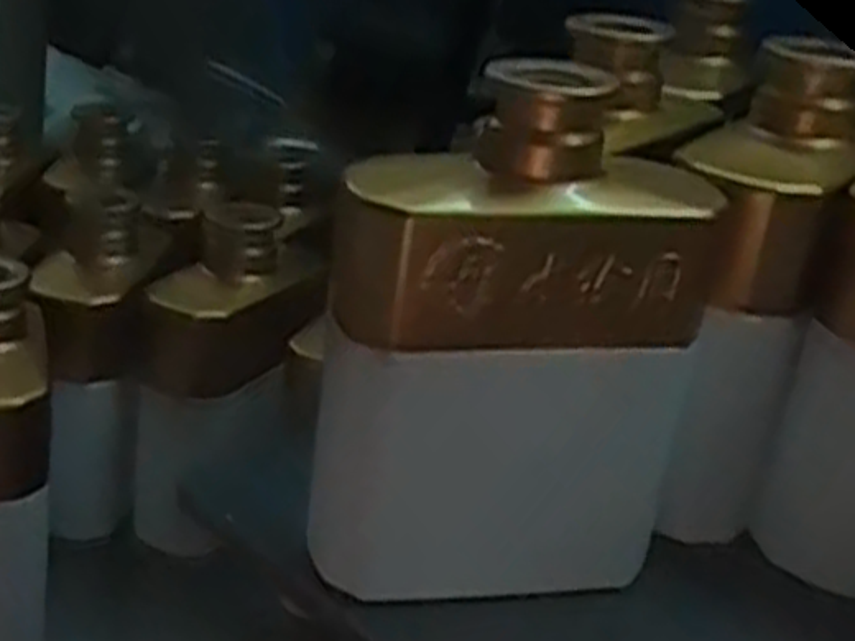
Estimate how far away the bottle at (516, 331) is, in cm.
36.6
